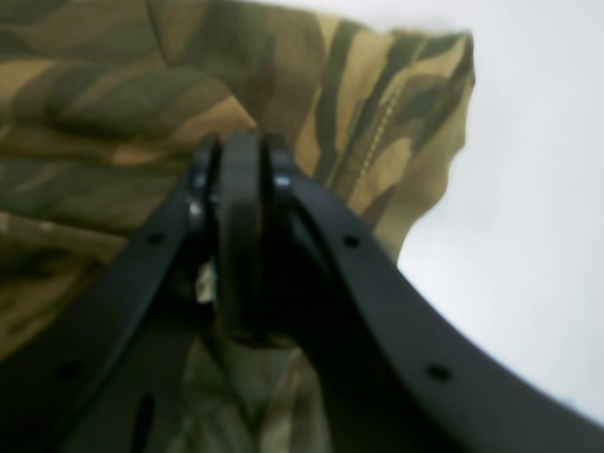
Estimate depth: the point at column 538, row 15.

14.2 centimetres

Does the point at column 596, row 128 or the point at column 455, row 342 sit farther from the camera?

the point at column 596, row 128

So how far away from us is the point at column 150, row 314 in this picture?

6.7 centimetres

